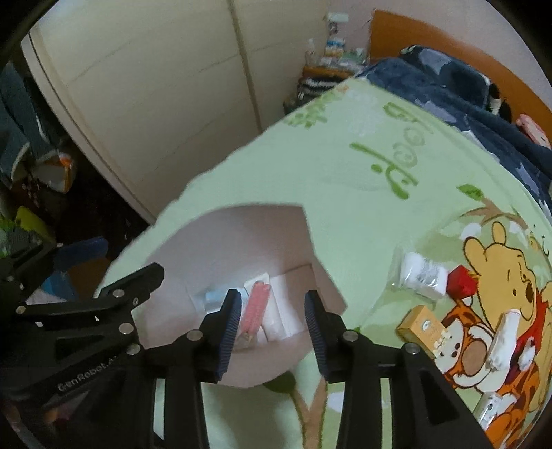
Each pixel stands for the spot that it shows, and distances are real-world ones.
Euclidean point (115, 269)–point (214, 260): 12.2 inches
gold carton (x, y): (423, 330)
